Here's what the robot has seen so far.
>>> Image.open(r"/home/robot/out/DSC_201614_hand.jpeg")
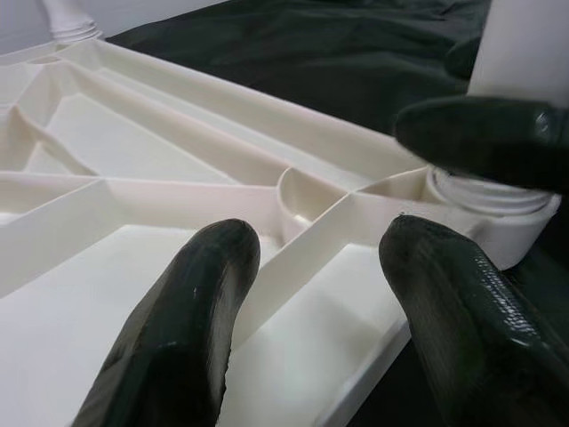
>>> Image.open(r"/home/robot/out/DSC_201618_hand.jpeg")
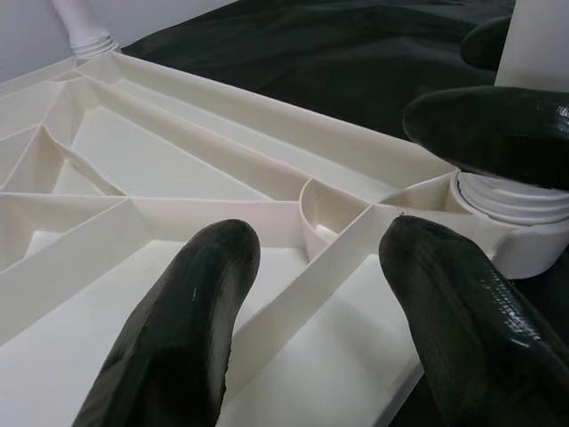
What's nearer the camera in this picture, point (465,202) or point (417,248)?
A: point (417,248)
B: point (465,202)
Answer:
A: point (417,248)
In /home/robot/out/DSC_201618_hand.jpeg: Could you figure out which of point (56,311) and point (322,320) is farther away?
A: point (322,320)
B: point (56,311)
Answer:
B: point (56,311)
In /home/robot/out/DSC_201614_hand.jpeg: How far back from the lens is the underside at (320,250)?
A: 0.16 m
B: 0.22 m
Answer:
A: 0.16 m
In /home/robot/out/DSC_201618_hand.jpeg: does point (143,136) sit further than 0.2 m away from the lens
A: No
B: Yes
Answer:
B: Yes
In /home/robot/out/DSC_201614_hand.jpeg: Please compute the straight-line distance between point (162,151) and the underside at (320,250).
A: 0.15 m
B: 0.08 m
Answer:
A: 0.15 m
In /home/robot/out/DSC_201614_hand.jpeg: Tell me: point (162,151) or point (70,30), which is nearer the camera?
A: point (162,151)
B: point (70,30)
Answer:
A: point (162,151)
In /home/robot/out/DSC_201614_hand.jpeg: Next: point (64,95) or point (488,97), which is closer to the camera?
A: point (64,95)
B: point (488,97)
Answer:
B: point (488,97)
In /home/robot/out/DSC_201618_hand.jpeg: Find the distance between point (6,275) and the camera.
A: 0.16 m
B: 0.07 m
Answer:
A: 0.16 m
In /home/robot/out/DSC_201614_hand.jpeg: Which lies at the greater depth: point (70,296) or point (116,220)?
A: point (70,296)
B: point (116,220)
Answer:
B: point (116,220)
